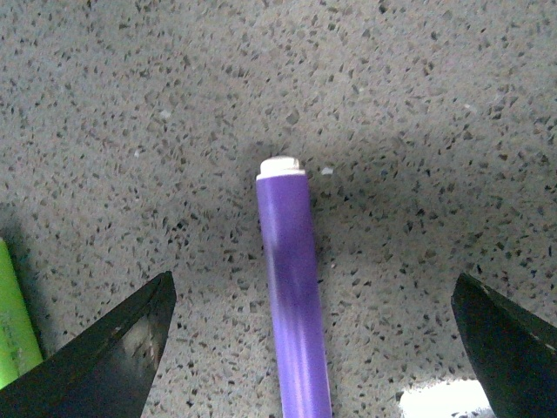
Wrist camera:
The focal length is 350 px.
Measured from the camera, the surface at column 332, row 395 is 11.4 centimetres away.
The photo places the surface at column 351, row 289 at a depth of 11.3 centimetres.
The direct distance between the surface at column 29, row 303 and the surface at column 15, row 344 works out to 1.4 centimetres.
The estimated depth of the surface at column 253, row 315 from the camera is 11.6 centimetres.
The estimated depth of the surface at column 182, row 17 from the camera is 11.6 centimetres.
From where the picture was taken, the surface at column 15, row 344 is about 11.7 centimetres away.
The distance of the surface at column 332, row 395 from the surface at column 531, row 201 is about 8.8 centimetres.
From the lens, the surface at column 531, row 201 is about 10.6 centimetres away.
